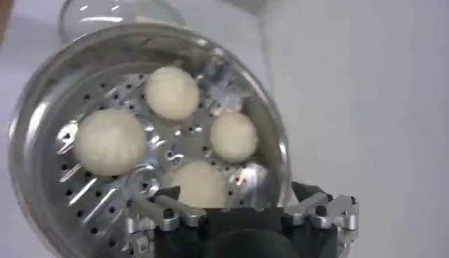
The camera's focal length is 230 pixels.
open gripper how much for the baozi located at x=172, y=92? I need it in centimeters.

Maybe 7.2 centimeters.

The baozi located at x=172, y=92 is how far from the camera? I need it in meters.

Roughly 0.302 meters.

